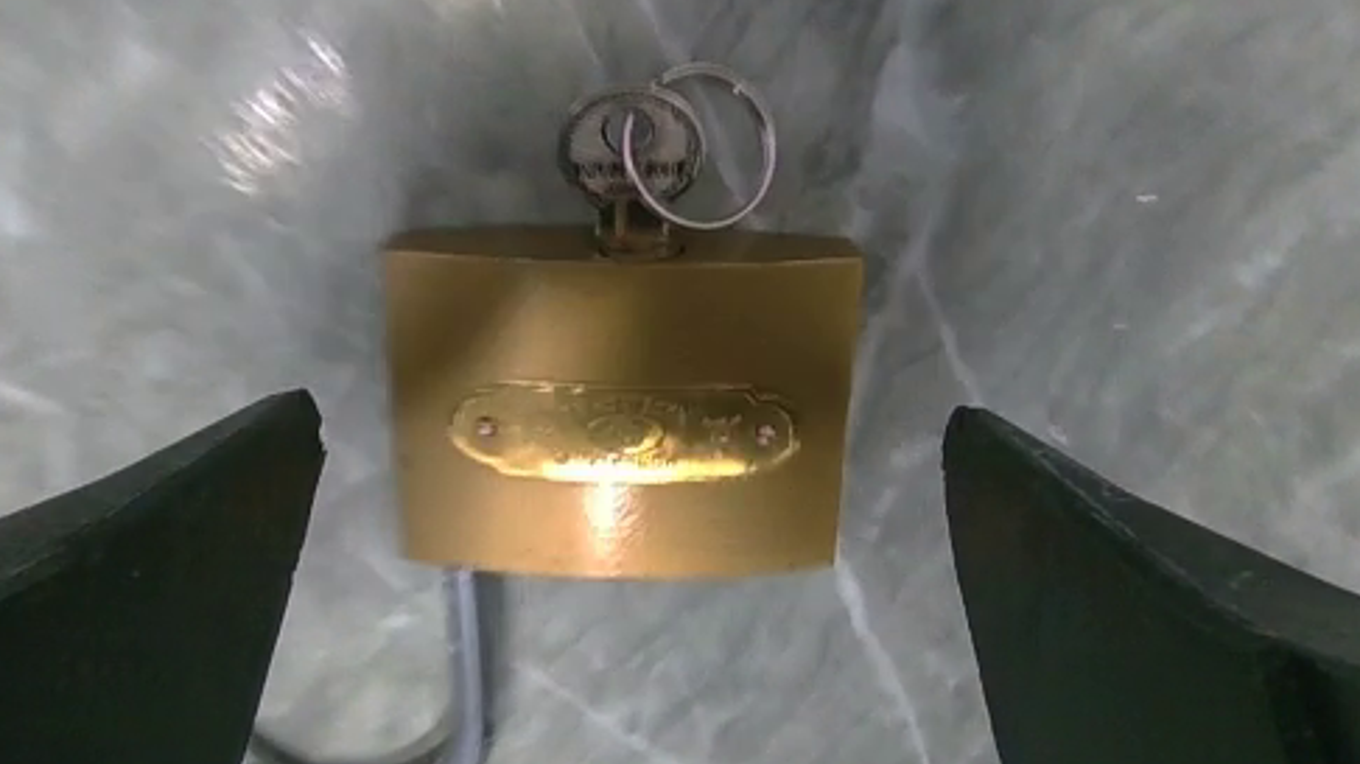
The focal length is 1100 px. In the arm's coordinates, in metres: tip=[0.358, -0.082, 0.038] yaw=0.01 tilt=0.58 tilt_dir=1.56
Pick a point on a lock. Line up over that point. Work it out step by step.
Lock: pixel (625, 387)
Spot straight below the gripper: (630, 423)
Offset right in the picture ~ -0.001 m
Offset up in the picture ~ 0.005 m
Picture right, in the arm's axes = (cos(yaw), sin(yaw)) = (cos(0.01), sin(0.01)) = (1.000, 0.010)
Picture up, in the arm's axes = (-sin(yaw), cos(yaw)) = (-0.010, 1.000)
Move = offset right * picture right + offset up * picture up = -0.001 * (1.000, 0.010) + 0.005 * (-0.010, 1.000) = (-0.001, 0.005) m
New position = tip + move = (0.358, -0.082) + (-0.001, 0.005) = (0.357, -0.077) m
Length of the move = sqrt((-0.001)**2 + 0.005**2) = 0.005 m
Already lined up (within 0.02 m)? 0.005 < 0.02, so yes
